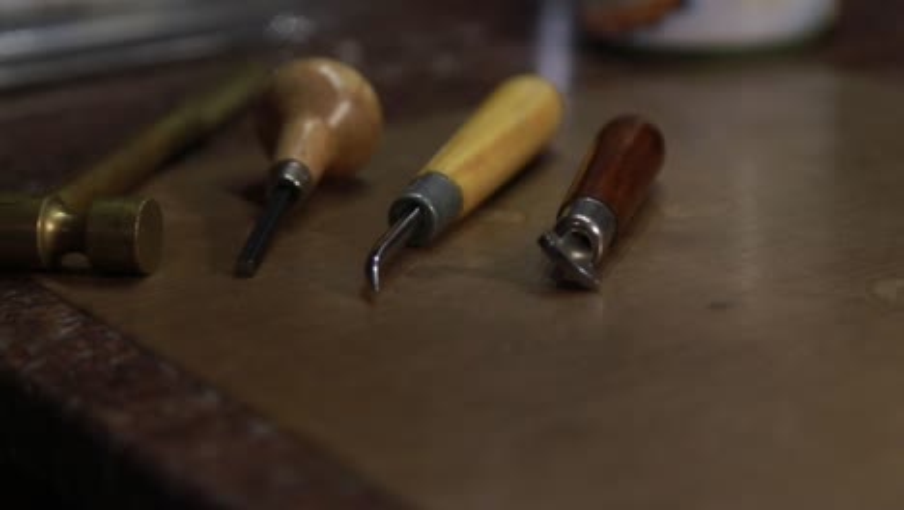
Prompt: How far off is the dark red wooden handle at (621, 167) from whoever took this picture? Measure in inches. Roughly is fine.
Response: 34 in, roughly.

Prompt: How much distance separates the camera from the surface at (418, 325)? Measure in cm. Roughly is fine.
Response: Somewhere near 80 cm.

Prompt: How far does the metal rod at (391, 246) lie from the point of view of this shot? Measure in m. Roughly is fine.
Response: Maybe 0.84 m.

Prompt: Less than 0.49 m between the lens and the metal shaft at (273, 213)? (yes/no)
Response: No

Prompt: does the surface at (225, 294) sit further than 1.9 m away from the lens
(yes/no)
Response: No

